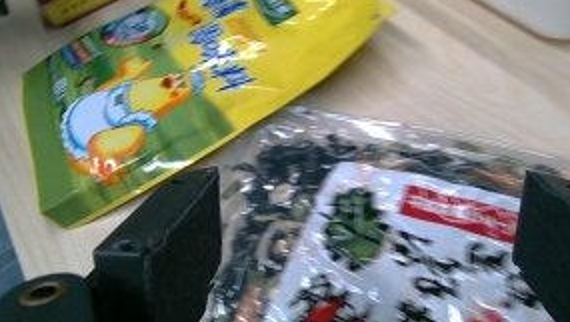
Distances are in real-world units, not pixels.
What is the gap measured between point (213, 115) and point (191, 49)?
49 mm

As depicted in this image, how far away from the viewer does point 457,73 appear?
0.726ft

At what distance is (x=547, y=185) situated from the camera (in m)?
0.083

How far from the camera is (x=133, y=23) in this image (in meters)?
0.284

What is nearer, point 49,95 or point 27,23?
point 49,95

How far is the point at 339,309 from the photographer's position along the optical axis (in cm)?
15.6

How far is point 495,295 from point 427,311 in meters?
0.024

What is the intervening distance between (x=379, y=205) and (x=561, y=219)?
0.099 m

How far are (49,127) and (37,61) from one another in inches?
3.86

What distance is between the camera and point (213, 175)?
0.095 m

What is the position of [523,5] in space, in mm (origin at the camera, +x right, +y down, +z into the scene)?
(122, -80, 211)

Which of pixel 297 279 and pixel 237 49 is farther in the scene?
pixel 237 49

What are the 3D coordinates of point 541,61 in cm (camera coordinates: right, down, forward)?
(13.2, -5.2, 21.2)

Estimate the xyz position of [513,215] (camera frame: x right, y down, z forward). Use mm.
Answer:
(87, 21, 158)

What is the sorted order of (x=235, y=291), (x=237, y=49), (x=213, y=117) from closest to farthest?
(x=235, y=291), (x=213, y=117), (x=237, y=49)

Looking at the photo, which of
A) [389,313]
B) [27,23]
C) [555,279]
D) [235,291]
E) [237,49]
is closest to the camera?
[555,279]

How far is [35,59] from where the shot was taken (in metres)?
0.319

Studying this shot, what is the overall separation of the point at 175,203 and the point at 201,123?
14.4 centimetres

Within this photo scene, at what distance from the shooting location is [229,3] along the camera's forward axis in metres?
0.271

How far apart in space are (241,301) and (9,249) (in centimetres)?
27.1

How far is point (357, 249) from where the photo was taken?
0.166 m

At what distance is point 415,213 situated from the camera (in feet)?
0.554

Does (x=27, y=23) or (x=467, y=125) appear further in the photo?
(x=27, y=23)
